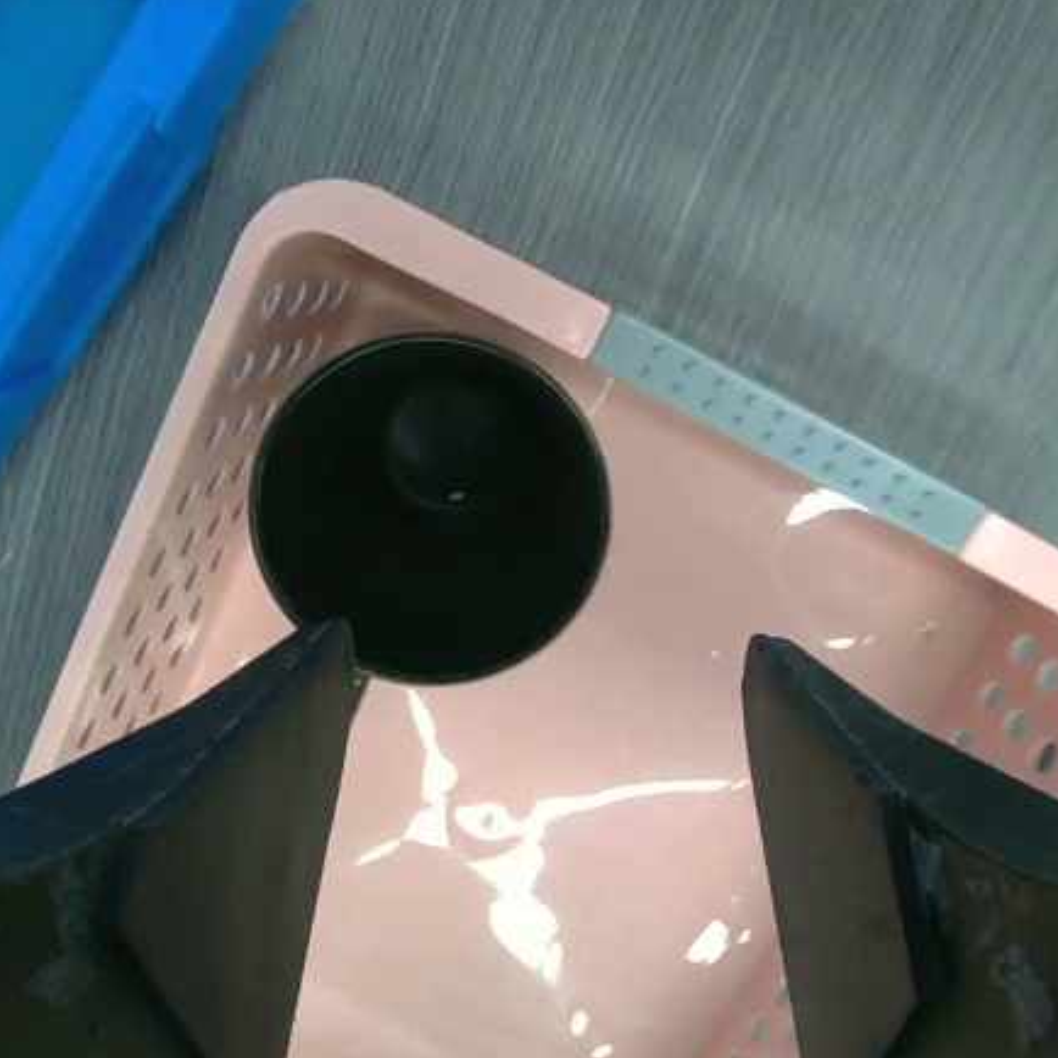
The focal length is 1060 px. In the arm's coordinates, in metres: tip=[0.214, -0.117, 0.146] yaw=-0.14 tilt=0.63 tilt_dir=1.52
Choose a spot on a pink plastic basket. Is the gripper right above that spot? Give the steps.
Pink plastic basket: at (544, 978)
Where the gripper would land: (567, 541)
Offset right in the picture ~ -0.011 m
Offset up in the picture ~ -0.160 m
Picture right, in the arm's axes = (cos(yaw), sin(yaw)) = (cos(-0.14), sin(-0.14)) = (0.990, -0.140)
Picture up, in the arm's axes = (-sin(yaw), cos(yaw)) = (0.140, 0.990)
Move = offset right * picture right + offset up * picture up = -0.011 * (0.990, -0.140) + (-0.160) * (0.140, 0.990) = (-0.033, -0.157) m
New position = tip + move = (0.214, -0.117) + (-0.033, -0.157) = (0.181, -0.274) m
Length of the move = sqrt((-0.033)**2 + (-0.157)**2) = 0.160 m
Lined up (within 0.02 m)? 0.160 >= 0.02, so no
